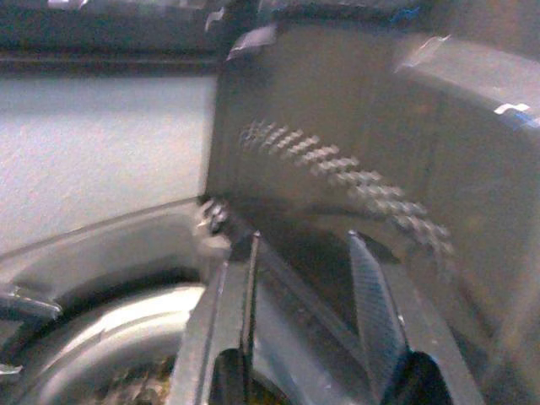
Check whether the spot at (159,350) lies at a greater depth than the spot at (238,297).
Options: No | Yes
Yes
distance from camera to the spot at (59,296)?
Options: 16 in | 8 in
16 in
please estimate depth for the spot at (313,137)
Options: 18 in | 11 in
11 in
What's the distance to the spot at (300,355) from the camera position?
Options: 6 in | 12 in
12 in
